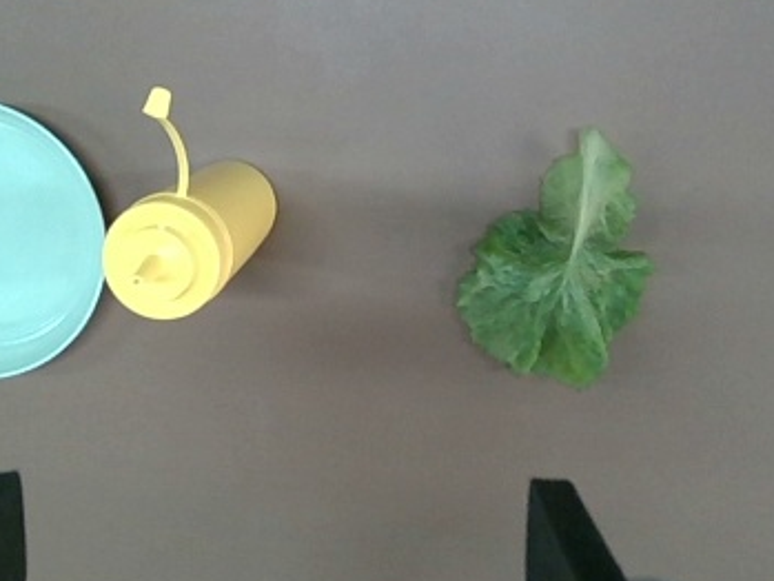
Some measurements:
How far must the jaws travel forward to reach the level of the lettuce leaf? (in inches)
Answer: about 15.5 in
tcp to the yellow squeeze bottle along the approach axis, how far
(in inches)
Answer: about 10.3 in
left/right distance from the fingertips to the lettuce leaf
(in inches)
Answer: right: 5.9 in
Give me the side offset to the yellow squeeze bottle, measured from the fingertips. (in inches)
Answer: left: 2.7 in
